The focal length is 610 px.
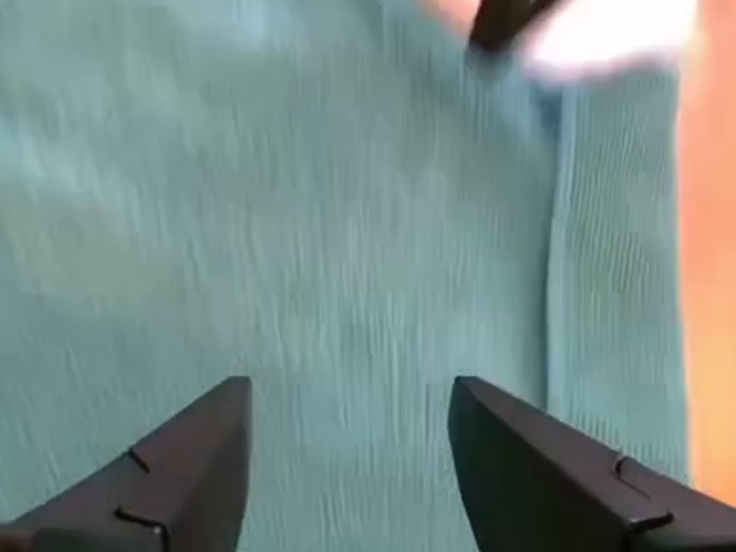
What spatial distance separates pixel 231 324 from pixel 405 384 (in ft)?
0.170

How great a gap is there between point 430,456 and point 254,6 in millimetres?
150

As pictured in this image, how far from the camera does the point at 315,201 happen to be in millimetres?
182

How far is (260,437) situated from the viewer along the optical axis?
15.1cm

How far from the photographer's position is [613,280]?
0.219m

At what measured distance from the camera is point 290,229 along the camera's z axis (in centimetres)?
17.6

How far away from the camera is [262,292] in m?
0.166

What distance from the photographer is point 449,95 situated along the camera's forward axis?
22.0cm

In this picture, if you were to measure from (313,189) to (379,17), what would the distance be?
76mm

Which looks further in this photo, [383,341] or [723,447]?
[723,447]

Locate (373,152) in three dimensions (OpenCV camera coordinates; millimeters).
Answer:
(1, -39, 197)

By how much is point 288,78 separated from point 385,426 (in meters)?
0.111

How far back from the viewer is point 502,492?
8.5 cm

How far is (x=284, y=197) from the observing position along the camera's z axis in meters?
0.179

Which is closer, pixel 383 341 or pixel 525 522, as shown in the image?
pixel 525 522

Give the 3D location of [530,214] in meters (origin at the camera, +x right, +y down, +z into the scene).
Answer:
(0.054, -0.020, 0.215)

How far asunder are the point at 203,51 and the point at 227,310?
0.271ft

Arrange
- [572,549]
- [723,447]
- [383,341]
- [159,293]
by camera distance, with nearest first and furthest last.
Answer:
1. [572,549]
2. [159,293]
3. [383,341]
4. [723,447]

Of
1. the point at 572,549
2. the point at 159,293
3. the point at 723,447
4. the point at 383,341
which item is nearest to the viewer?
the point at 572,549

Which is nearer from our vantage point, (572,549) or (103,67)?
(572,549)

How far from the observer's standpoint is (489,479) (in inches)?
3.51

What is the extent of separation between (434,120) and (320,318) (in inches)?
3.33

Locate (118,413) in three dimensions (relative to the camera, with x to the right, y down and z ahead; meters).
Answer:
(-0.060, 0.033, 0.139)
